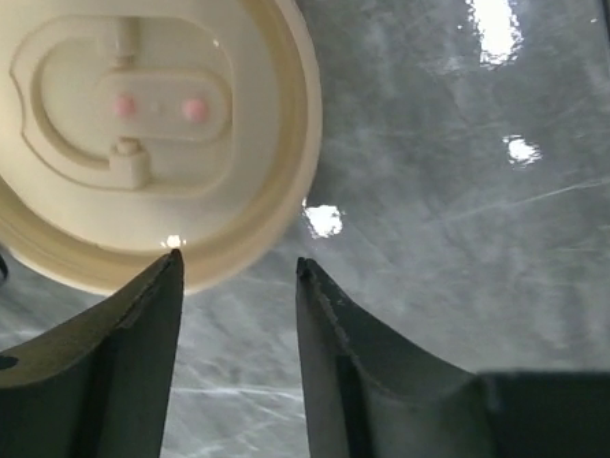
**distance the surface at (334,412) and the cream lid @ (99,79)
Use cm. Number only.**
11.7

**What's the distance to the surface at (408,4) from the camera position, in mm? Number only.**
140

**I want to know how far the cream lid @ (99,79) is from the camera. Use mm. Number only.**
148

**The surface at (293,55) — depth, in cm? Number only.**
13.5

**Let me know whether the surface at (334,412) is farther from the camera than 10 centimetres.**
no

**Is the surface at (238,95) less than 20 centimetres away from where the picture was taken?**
yes

